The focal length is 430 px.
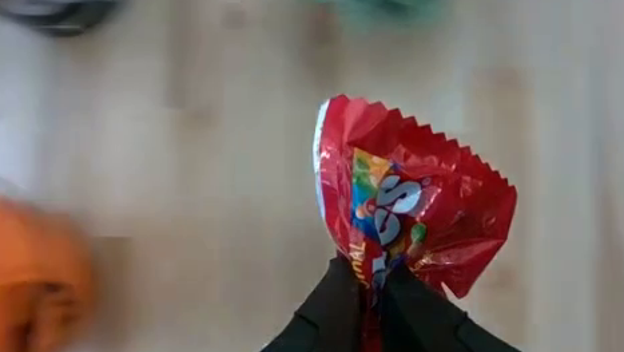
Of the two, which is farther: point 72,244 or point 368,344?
point 72,244

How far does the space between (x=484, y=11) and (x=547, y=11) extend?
45mm

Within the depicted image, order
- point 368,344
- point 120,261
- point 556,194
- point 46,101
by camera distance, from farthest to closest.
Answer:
1. point 46,101
2. point 120,261
3. point 556,194
4. point 368,344

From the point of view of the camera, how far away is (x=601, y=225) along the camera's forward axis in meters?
0.287

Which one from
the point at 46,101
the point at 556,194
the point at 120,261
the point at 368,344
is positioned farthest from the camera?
the point at 46,101

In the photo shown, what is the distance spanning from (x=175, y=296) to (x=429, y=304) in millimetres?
267

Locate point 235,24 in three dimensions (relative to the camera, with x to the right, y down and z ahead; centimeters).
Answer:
(-5.6, -11.1, 33.0)

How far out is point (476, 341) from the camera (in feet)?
0.210

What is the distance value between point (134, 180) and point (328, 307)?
0.918ft

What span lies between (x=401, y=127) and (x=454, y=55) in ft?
0.785

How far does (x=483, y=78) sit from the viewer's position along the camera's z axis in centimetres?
30.8

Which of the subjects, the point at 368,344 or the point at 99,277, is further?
the point at 99,277

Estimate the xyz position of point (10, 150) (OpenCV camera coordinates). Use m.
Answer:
(-0.226, -0.018, 0.334)

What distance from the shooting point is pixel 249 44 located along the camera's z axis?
12.89 inches

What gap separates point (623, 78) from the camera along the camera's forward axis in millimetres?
298

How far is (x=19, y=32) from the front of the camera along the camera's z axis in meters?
0.345

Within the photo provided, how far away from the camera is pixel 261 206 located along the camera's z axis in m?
0.311

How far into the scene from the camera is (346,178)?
3.81 inches

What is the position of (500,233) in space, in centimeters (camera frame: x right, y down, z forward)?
(4.8, 1.5, 10.7)

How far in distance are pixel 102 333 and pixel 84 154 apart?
13.2 cm

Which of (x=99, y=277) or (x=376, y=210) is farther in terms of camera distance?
(x=99, y=277)

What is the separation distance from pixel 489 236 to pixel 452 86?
0.737ft

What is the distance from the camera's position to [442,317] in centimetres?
7.2
